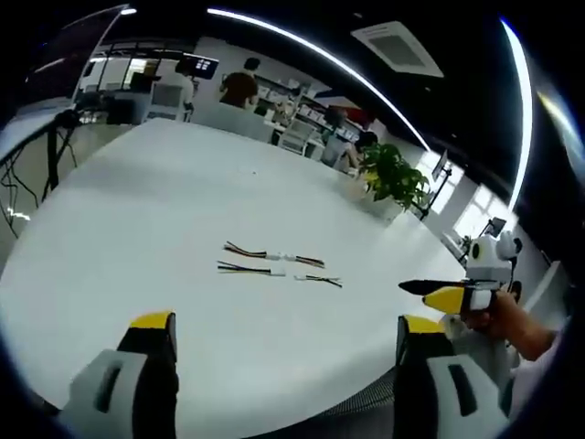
[request] what's the real distance the surface at (185, 263) to the surface at (350, 121)
[reply] 6.391 meters
[request] The surface at (146, 176) is how far from the camera?
[reply] 0.322 meters
[request] How far is the surface at (185, 263) from me, looking through this camera?
[reply] 0.220 meters
